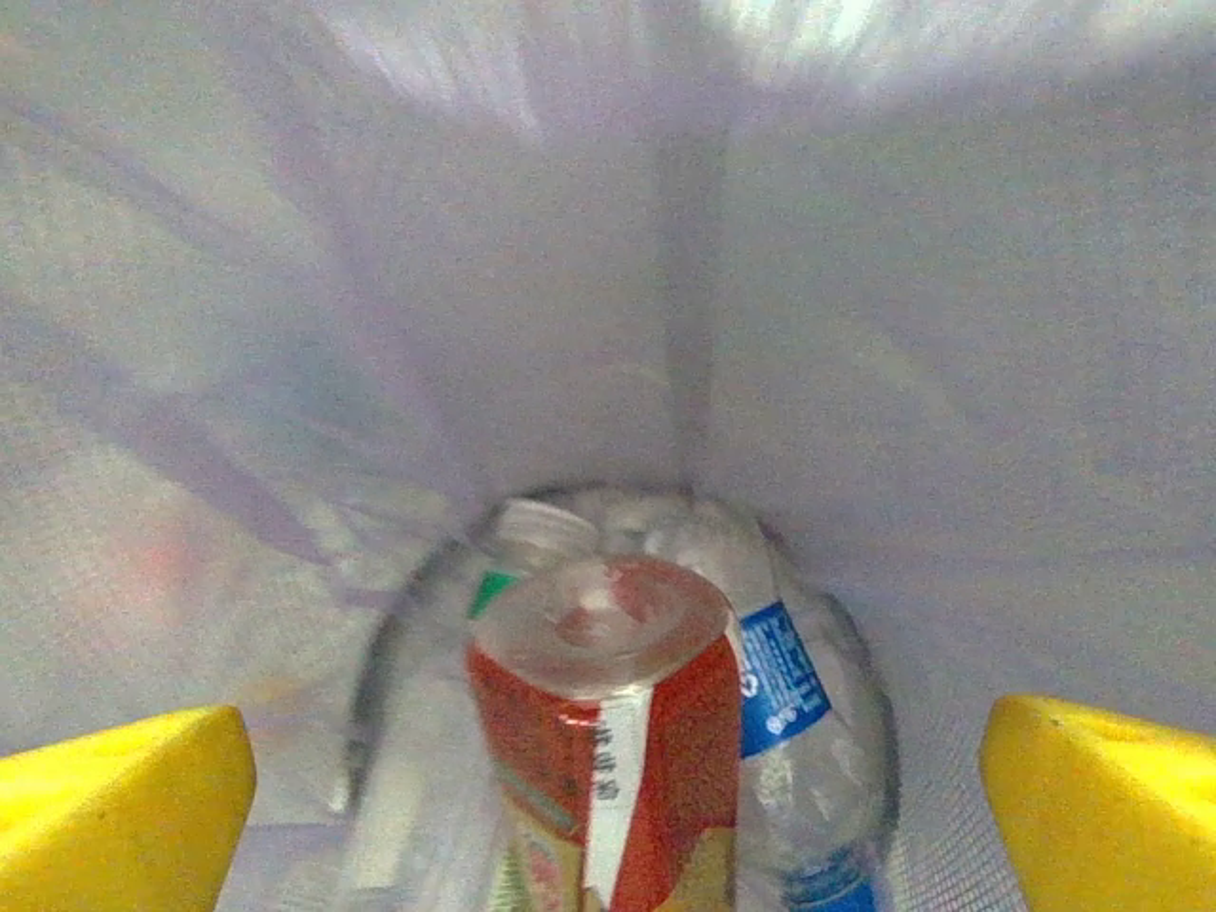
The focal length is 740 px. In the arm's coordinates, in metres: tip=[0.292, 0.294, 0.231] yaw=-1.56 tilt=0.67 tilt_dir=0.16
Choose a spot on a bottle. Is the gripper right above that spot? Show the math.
Bottle: pixel (538, 536)
Spot straight below the gripper: (679, 659)
Error right in the picture ~ -0.058 m
Error up in the picture ~ 0.053 m
Picture right, in the arm's axes = (cos(yaw), sin(yaw)) = (cos(-1.56), sin(-1.56)) = (0.011, -1.000)
Picture up, in the arm's axes = (-sin(yaw), cos(yaw)) = (1.000, 0.011)
Move = error right * picture right + error up * picture up = -0.058 * (0.011, -1.000) + 0.053 * (1.000, 0.011) = (0.052, 0.059) m
Goal = tip + move = (0.292, 0.294) + (0.052, 0.059) = (0.344, 0.353) m
Length of the move = sqrt(0.052**2 + 0.059**2) = 0.079 m
Lined up (within 0.02 m)? 0.079 >= 0.02, so no
